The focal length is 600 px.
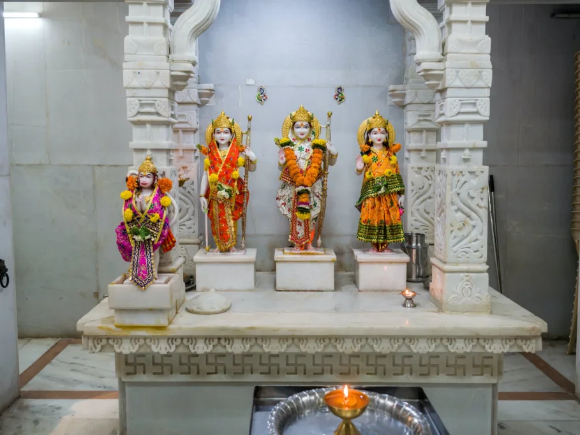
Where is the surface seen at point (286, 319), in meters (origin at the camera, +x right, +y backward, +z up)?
(-0.02, -4.18, -0.71)

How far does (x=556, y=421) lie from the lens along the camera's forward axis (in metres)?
4.72

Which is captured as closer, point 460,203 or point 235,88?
point 460,203

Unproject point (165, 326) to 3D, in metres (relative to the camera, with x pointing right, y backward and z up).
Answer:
(-0.84, -4.07, -0.74)

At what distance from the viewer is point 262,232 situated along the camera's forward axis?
19.8 feet

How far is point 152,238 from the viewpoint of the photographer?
4069 mm

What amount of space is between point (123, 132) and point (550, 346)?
16.4ft

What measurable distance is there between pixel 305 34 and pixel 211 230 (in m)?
2.13

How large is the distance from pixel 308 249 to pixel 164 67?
1.96 meters

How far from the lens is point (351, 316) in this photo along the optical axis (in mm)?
4282

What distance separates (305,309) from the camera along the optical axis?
4.49 meters

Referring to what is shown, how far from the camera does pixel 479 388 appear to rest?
13.9ft

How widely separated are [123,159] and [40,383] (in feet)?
7.61

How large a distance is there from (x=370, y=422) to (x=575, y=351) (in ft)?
14.5

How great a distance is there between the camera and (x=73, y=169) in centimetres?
632

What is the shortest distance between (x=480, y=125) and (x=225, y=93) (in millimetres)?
2631

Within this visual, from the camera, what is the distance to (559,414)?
483 cm

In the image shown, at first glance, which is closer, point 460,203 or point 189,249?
point 460,203

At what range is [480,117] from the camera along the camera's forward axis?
421 centimetres

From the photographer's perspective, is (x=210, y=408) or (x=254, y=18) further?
(x=254, y=18)

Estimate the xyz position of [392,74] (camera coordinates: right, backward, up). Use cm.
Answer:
(101, -585, 140)
